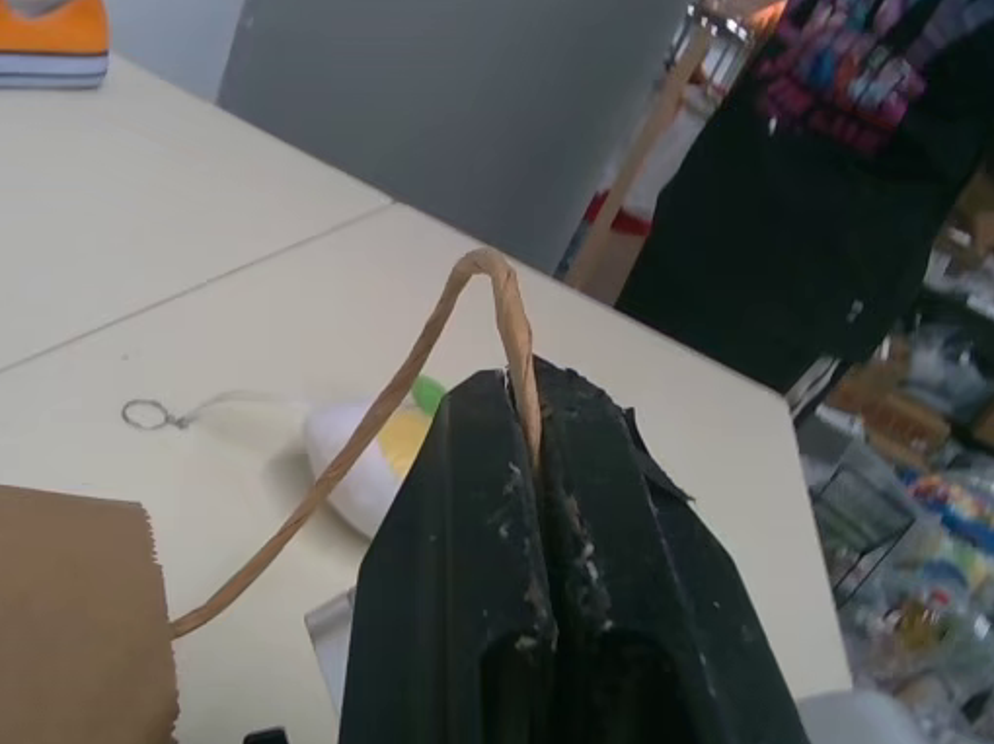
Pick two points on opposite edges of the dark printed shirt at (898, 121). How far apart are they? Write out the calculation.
True size ≈ 27.4 cm
Endpoints: (769, 29), (972, 174)
Size in the image = sqrt((972 - 769)^2 + (174 - 29)^2) = 249 px
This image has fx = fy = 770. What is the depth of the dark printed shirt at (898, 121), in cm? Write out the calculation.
Depth = focal length * true size / size in the image = 770 * 27.4 / 249 = 84.7 cm
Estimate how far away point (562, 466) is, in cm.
7.0
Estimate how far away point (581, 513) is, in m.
0.065
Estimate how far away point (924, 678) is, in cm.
126.4
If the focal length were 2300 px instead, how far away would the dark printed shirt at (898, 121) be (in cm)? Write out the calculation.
Depth = focal length * true size / size in the image = 2300 * 27.4 / 249 = 253.1 cm
